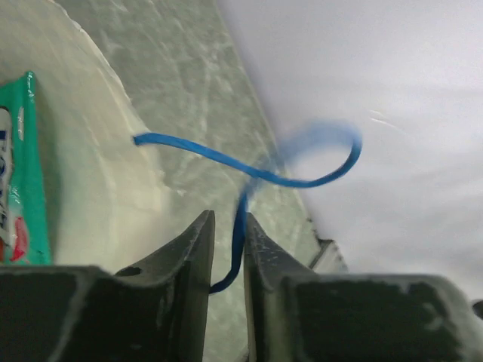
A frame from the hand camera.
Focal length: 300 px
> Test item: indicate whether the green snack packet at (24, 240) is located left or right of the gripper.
left
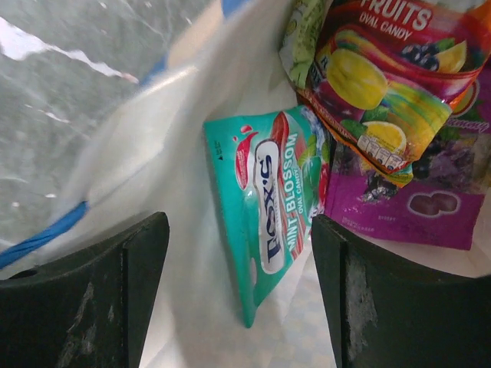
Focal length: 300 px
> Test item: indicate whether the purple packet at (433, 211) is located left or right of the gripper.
right
